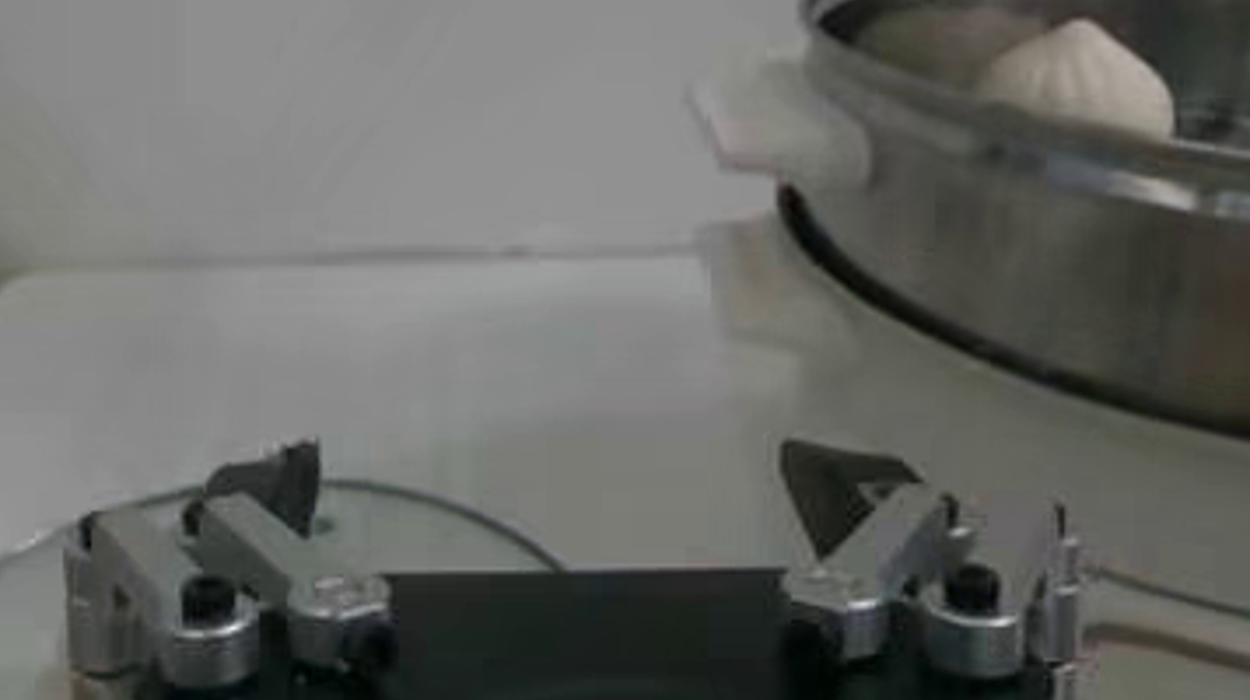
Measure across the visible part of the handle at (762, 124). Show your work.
Real span: about 4.9 cm
Edges: (702, 124), (859, 124)
Span in the image = 859 - 702 = 157 px
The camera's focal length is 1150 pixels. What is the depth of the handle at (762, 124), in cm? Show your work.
Depth = focal length * real span / span in the image = 1150 * 4.9 / 157 = 35.9 cm
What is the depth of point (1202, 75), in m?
0.48
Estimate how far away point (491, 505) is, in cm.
50.3
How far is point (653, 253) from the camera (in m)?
0.73
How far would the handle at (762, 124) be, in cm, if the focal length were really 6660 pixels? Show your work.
Depth = focal length * real span / span in the image = 6660 * 4.9 / 157 = 207.9 cm
